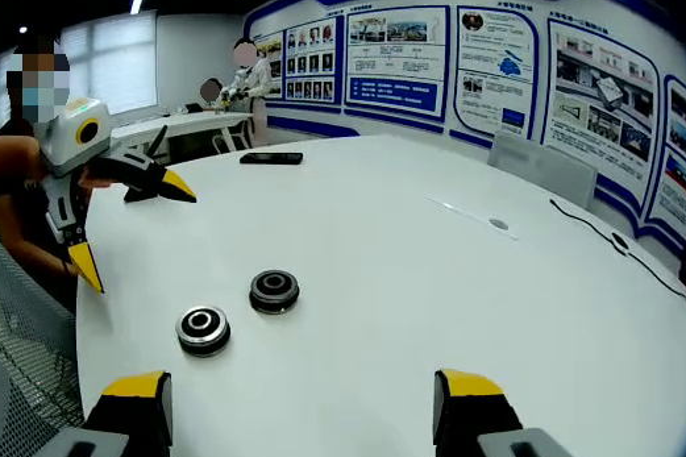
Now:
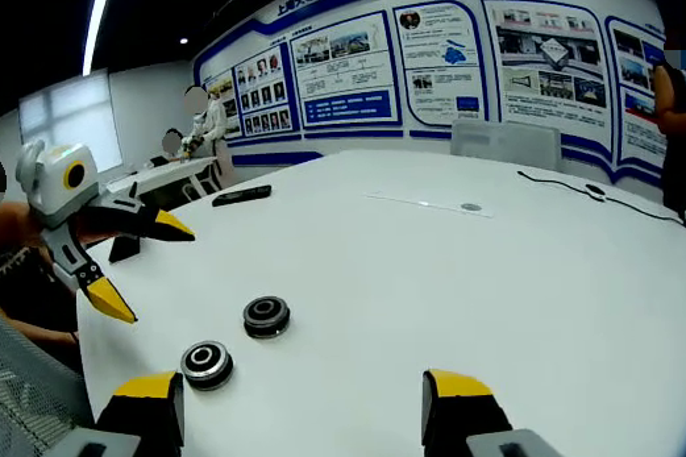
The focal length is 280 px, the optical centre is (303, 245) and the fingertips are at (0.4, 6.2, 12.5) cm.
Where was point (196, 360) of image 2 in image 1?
[194, 324]
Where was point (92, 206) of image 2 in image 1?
[102, 157]
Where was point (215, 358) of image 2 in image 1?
[213, 325]
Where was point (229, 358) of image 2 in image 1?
[228, 327]
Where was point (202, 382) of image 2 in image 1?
[197, 348]
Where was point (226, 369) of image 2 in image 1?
[224, 338]
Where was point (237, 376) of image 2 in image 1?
[235, 346]
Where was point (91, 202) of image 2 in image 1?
[101, 154]
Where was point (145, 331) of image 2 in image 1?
[141, 288]
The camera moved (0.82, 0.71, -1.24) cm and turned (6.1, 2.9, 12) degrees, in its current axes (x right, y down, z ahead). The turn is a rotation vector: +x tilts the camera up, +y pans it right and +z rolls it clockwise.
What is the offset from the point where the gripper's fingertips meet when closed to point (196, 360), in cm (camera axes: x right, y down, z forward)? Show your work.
Match in image 1: (194, 324)
Lens distortion: too large to triangulate
Depth by eye ≈ 19.8 cm
Right of the camera ≈ -8.5 cm
Down from the camera ≈ 9.1 cm
From the fingertips = (right, down, depth) - fingertips = (-8.5, 9.1, 19.8) - (0.4, 6.2, 12.5) = (-8.9, 2.9, 7.3) cm
If I closed now, would that point be between the fingertips? no
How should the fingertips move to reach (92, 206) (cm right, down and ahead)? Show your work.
Match in image 1: (102, 157)
Lens distortion: too large to triangulate
Depth by eye ≈ 21.6 cm
Right of the camera ≈ -20.7 cm
Down from the camera ≈ -3.9 cm
From the fingertips = (right, down, depth) - fingertips = (-20.7, -3.9, 21.6) - (0.4, 6.2, 12.5) = (-21.1, -10.1, 9.1) cm
If I closed now, would that point be between the fingertips? no
